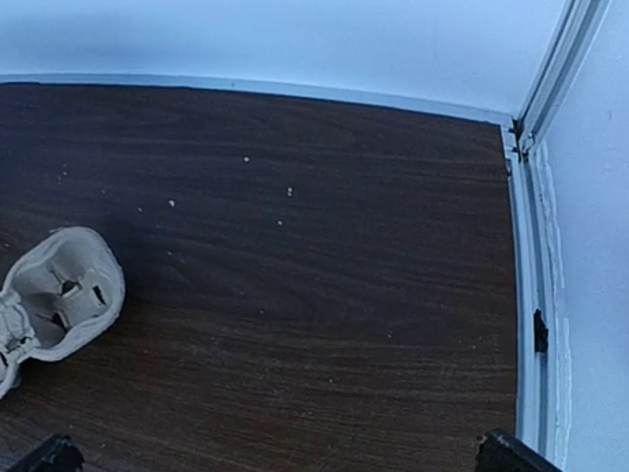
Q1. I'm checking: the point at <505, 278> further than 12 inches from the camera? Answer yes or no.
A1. yes

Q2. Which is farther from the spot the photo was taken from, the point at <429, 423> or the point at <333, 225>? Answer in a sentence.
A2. The point at <333, 225> is further away.

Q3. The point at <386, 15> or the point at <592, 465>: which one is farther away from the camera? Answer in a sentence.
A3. The more distant is the point at <386, 15>.

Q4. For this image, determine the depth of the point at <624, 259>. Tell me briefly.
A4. 12.0 inches from the camera.

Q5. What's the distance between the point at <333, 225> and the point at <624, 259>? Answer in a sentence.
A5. It comes to 9.9 inches.

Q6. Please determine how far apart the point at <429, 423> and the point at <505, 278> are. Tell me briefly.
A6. Best guess: 5.8 inches.

